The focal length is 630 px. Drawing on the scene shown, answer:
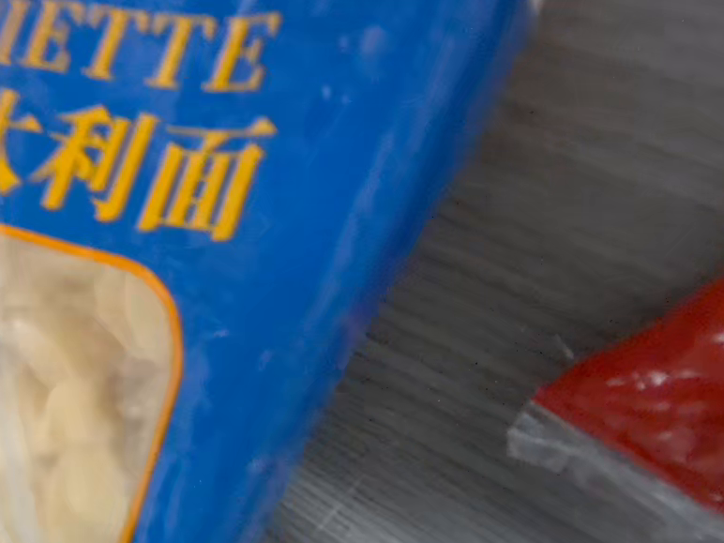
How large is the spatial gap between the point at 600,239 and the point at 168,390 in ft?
0.29

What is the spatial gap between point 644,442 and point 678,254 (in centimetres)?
3.4

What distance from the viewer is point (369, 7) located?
0.308 ft

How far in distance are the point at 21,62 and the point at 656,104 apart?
0.372 ft

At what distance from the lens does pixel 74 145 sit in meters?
0.10

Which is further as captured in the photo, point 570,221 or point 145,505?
point 570,221

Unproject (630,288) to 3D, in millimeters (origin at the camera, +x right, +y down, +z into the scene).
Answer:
(44, 4, 140)

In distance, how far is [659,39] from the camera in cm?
14.1

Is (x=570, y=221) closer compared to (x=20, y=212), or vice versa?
(x=20, y=212)

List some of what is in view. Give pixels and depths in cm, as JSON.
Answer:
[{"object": "blue-orange short-pasta bag", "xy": [33, 331], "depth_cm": 9.2}]

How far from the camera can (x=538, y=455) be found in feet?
0.46

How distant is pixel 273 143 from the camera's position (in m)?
0.09

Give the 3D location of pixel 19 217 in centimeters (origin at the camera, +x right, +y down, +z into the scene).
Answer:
(-5.6, -0.9, 9.6)

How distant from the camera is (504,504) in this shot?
14.1 centimetres

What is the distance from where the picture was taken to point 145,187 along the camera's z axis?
3.64 inches

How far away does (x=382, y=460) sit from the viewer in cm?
14.5
